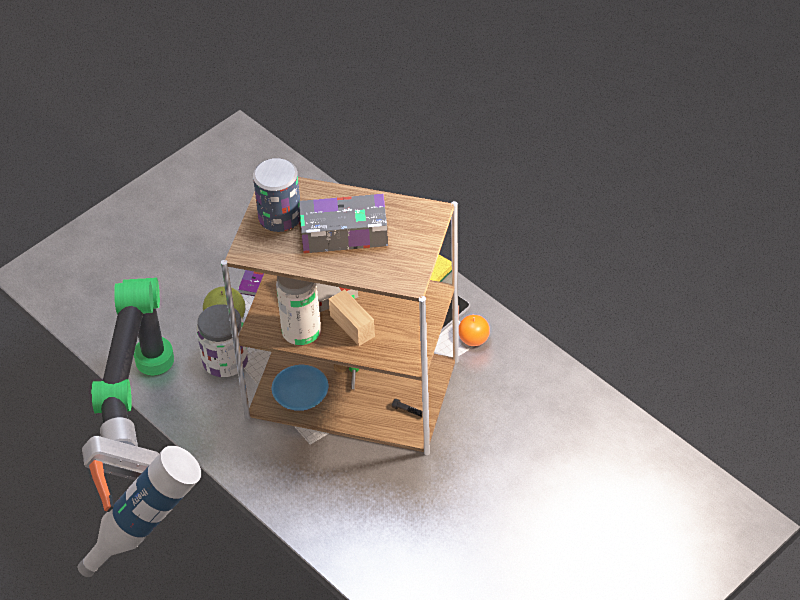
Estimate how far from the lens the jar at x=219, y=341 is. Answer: 3.4 metres
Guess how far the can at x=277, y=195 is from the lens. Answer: 3.1 metres
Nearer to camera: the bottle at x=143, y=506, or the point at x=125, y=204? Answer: the bottle at x=143, y=506
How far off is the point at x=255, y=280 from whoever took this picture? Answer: 3.6 metres
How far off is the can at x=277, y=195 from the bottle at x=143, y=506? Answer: 0.6 metres
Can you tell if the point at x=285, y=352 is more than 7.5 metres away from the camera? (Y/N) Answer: N
